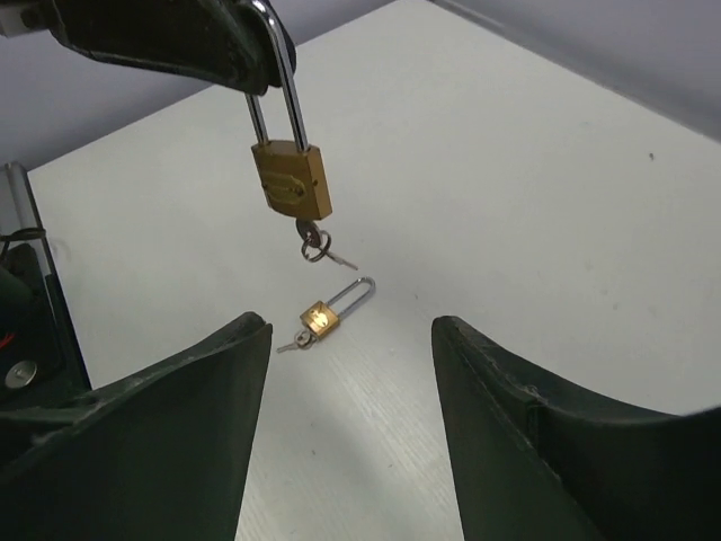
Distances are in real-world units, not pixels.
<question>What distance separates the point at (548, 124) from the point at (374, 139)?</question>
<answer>In the real scene, the point at (548, 124) and the point at (374, 139) are separated by 0.217 metres, point to point.</answer>
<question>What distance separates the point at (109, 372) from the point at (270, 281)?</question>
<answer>In the real scene, the point at (109, 372) and the point at (270, 281) are separated by 0.176 metres, point to point.</answer>
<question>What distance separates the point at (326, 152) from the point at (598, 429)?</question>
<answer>In the real scene, the point at (326, 152) and the point at (598, 429) are separated by 0.548 metres, point to point.</answer>
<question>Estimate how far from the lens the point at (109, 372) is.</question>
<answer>From the viewpoint of this photo, the point at (109, 372) is 0.423 metres away.</answer>
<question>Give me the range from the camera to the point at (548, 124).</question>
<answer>In this image, the depth of the point at (548, 124) is roughly 0.548 metres.</answer>
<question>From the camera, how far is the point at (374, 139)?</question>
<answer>The camera sees the point at (374, 139) at a depth of 0.570 metres.</answer>
